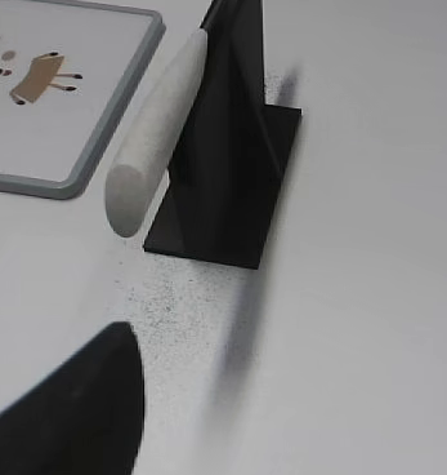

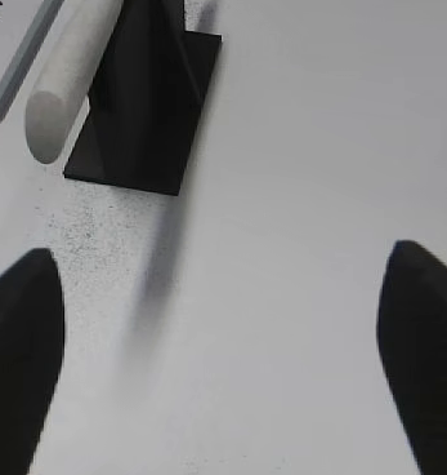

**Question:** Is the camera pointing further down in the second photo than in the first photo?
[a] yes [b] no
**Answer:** a

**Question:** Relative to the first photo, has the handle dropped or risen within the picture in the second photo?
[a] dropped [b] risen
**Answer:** b

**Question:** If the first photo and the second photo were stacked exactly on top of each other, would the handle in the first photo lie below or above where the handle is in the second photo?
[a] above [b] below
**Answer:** b

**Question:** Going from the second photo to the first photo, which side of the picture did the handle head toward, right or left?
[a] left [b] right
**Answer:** b

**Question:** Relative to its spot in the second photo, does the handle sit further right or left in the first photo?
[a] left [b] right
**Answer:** b

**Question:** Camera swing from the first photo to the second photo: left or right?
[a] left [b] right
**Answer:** b

